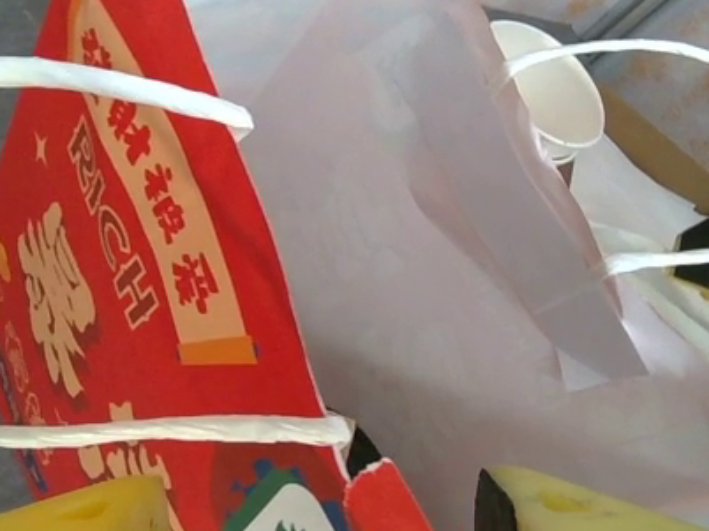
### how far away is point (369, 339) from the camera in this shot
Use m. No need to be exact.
About 0.30m

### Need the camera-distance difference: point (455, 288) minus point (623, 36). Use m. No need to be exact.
About -0.58m

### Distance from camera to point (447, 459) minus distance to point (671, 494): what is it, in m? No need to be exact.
About 0.08m

